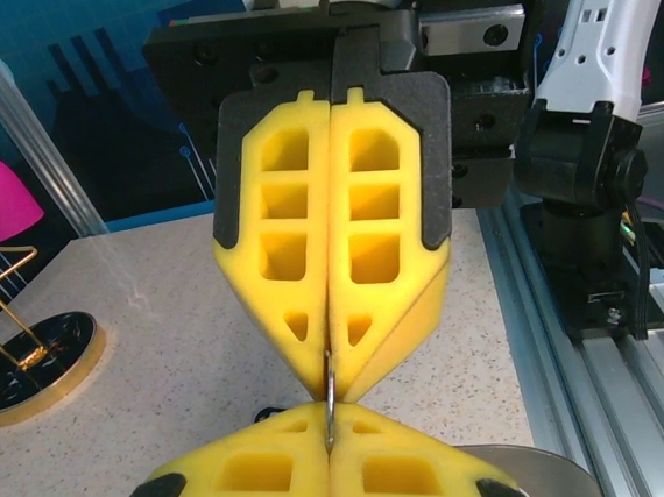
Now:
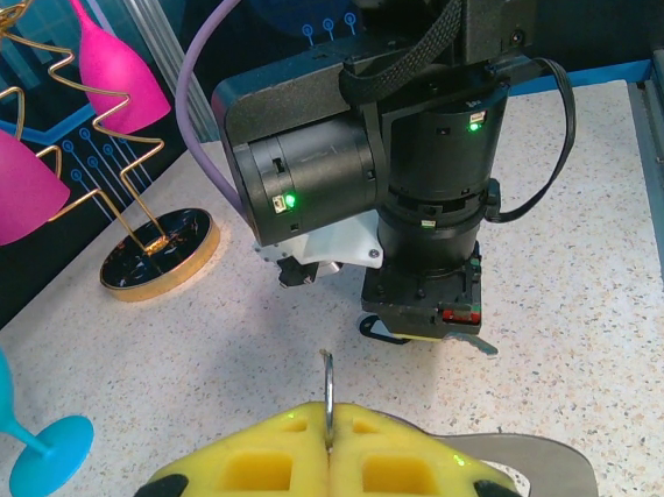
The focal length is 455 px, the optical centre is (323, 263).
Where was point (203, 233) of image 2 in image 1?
[86, 338]
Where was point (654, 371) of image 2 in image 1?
[510, 429]
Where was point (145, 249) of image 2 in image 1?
[19, 364]
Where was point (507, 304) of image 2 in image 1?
[387, 381]
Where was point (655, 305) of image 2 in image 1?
[505, 367]
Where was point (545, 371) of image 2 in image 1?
hidden
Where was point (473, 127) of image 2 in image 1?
moved
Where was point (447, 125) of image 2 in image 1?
moved
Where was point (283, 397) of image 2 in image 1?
out of view
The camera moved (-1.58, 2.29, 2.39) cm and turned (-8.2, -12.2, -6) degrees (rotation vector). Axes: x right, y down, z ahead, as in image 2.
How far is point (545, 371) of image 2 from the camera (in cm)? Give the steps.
In image 1: hidden, so can't triangulate
Estimated depth ~ 29.8 cm
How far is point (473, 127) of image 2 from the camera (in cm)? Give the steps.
In image 1: it moved, so can't triangulate
Estimated depth ~ 18.7 cm
